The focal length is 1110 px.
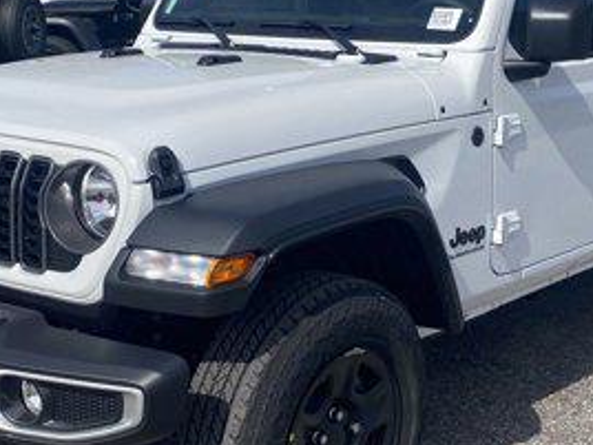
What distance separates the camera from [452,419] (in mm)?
4226

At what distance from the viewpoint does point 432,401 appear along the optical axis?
14.5ft

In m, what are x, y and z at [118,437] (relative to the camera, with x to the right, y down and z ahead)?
(-0.41, 0.50, 2.60)

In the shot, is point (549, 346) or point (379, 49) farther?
point (549, 346)

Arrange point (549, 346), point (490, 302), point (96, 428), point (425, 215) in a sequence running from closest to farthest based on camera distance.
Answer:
point (96, 428)
point (425, 215)
point (490, 302)
point (549, 346)

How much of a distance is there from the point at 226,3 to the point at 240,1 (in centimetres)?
6

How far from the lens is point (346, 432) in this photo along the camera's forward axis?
3.17 meters

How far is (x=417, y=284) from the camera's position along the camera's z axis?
3.40 meters

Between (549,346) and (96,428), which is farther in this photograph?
(549,346)

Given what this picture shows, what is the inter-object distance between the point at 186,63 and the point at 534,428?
6.10 ft

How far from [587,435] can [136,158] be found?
7.32 feet

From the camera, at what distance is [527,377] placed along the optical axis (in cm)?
464

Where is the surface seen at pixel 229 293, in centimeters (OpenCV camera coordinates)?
(-16, 16, 262)

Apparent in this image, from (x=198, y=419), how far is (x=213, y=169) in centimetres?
63

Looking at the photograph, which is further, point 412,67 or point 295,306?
point 412,67

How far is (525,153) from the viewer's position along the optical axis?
3.82m

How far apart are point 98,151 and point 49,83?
2.34ft

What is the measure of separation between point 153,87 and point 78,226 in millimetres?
607

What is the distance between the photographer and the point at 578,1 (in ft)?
11.5

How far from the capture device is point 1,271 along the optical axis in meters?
2.96

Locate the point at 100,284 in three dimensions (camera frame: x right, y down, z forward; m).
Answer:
(-0.48, 0.15, 2.76)

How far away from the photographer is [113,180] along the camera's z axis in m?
2.76

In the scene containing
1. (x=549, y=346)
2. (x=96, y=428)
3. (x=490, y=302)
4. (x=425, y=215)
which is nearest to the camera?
(x=96, y=428)
